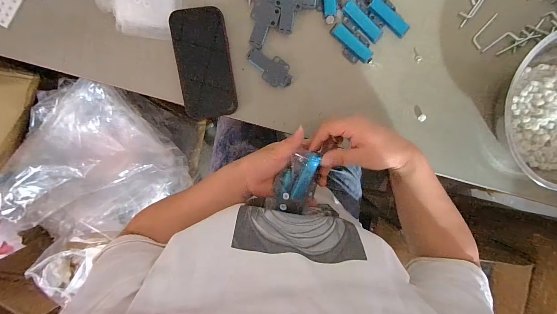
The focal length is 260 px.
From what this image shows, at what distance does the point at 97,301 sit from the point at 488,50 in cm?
63.5

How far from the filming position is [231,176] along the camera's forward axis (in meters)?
0.38

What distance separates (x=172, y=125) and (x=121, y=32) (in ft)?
1.31

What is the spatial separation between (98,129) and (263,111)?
1.828 feet

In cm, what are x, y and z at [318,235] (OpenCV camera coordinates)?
(5.0, 9.7, 32.4)

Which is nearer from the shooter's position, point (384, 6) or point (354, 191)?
point (384, 6)

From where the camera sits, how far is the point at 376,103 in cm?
44.6

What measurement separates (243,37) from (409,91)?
29.4 centimetres

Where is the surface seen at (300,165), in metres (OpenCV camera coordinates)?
(0.032, 0.013, 0.367)

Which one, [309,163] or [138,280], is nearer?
[138,280]

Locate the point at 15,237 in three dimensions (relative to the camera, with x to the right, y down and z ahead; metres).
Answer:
(-0.801, 0.245, 0.819)

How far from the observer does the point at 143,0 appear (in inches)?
16.12

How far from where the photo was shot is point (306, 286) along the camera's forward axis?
0.26m

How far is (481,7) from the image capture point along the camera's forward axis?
43.6 centimetres

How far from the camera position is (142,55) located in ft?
1.34

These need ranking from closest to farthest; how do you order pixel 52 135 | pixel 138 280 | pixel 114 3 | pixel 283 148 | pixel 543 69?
pixel 138 280
pixel 283 148
pixel 114 3
pixel 543 69
pixel 52 135

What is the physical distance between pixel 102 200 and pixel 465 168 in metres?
0.87

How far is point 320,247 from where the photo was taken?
30.8 centimetres

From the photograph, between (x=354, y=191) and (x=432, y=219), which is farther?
(x=354, y=191)

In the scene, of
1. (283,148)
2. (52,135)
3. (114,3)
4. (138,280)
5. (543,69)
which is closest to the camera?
(138,280)

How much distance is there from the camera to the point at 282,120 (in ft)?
1.47

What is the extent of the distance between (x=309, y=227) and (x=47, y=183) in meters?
0.73

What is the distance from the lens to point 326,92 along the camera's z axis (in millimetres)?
444
